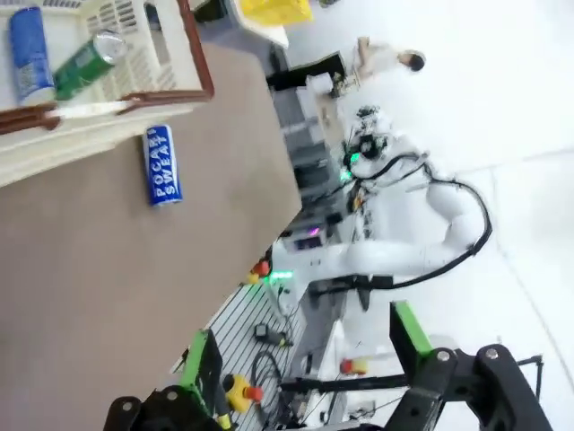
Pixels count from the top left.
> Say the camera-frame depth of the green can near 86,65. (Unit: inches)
11.8 inches
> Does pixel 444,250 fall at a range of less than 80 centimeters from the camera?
no
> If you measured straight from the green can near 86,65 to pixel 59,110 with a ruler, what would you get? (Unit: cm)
18.9 centimeters
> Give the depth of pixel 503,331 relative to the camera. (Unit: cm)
270.4 centimeters
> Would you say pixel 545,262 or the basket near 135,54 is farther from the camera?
pixel 545,262
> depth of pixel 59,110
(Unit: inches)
6.8 inches
